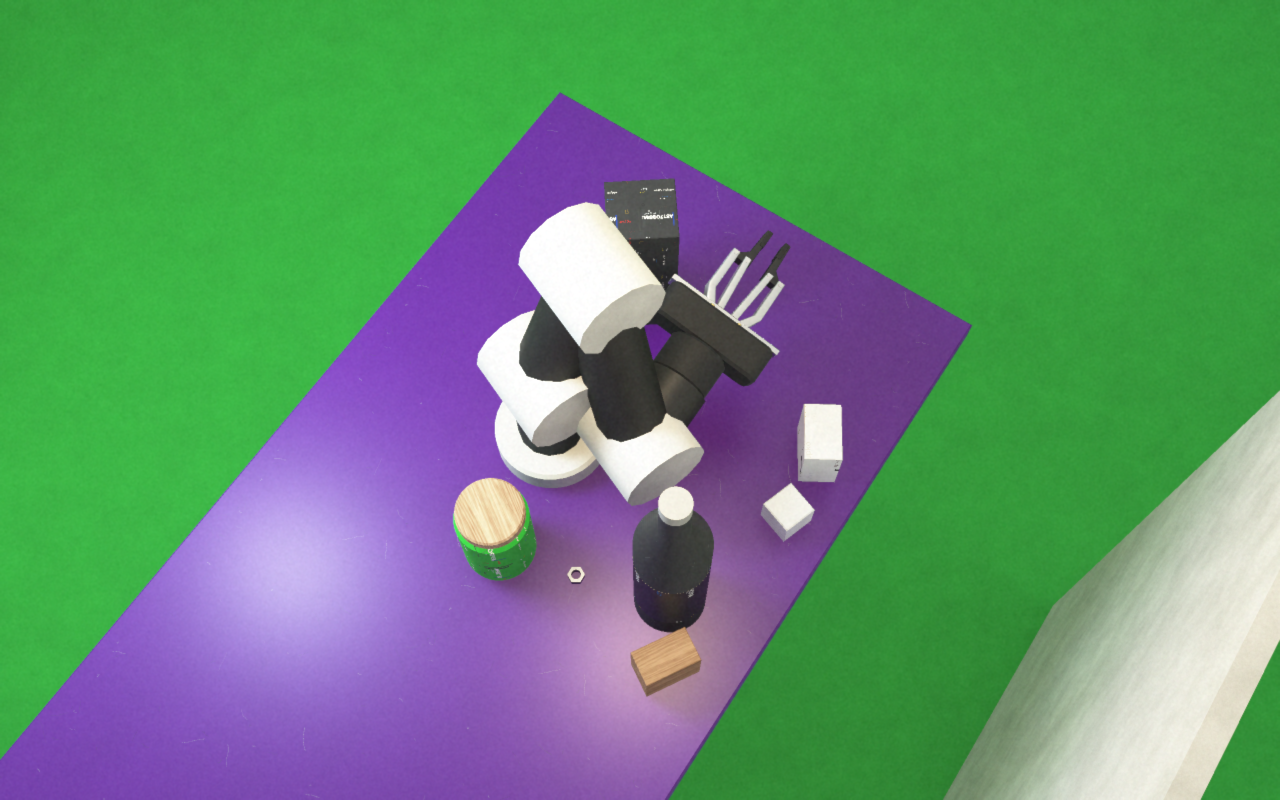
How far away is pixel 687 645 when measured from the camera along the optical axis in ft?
4.502

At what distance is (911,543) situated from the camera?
7.047ft

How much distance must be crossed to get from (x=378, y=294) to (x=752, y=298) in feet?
3.476

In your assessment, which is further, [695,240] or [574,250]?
[695,240]

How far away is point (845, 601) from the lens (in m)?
2.111

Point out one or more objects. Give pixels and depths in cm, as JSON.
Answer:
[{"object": "cube", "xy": [787, 512], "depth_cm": 144.4}, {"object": "block", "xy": [665, 661], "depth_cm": 136.6}]

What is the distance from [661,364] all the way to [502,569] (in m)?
0.267

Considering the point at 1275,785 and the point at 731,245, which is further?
the point at 1275,785

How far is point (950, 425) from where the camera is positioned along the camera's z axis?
2227mm

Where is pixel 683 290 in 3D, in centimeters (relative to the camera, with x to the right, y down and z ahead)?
(4.4, -11.2, 140.4)

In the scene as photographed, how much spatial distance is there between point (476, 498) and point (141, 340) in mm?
1161

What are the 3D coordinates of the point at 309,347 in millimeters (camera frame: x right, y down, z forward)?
(-550, -87, 2285)

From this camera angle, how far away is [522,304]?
5.201ft

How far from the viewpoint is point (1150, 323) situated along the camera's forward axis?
229.9 cm

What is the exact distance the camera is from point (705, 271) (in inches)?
63.06

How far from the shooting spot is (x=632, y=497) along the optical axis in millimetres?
1367

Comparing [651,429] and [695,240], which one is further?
[695,240]

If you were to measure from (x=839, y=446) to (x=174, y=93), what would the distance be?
1.604 meters
